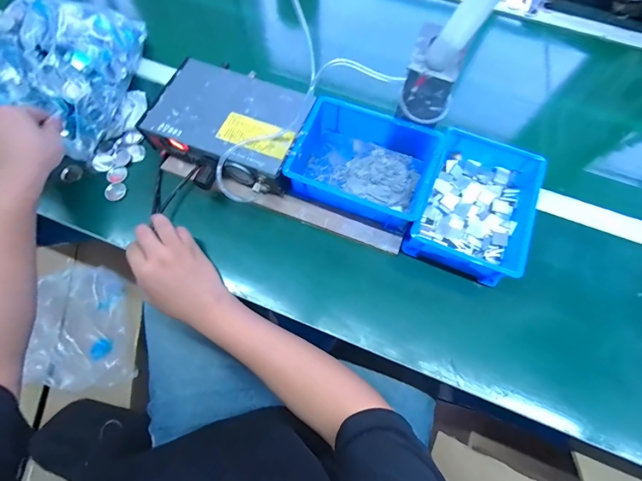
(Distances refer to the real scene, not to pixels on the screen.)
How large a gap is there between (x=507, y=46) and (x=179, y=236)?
2.977 ft

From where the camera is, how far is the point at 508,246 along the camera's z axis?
44.7cm

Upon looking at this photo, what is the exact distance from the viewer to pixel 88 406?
0.65 m

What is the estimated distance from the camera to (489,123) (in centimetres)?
97.7

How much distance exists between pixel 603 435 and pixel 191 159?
2.219 feet

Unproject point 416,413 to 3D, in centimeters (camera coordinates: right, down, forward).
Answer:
(16.2, 29.2, 53.8)

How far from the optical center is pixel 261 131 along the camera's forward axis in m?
0.47

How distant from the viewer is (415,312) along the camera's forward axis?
0.45 m

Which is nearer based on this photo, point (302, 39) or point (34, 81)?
point (34, 81)

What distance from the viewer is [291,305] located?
0.47 m

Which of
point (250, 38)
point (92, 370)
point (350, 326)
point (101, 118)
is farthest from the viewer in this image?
point (250, 38)

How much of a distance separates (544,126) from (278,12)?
60.51 inches

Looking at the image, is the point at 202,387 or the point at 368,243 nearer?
the point at 368,243

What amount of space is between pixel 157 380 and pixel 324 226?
41.5 centimetres

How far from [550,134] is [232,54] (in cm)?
193.0

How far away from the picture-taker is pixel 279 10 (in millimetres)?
1741

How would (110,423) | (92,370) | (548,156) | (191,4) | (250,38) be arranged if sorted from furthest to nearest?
(250,38)
(191,4)
(548,156)
(92,370)
(110,423)

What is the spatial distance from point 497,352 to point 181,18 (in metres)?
2.28

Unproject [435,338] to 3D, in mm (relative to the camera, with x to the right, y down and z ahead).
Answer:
(158, 135, 440)

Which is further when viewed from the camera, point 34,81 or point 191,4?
point 191,4

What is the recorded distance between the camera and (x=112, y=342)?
0.73 m

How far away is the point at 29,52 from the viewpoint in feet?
1.54

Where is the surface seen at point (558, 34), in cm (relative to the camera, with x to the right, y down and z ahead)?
(54.7, -47.4, 73.3)
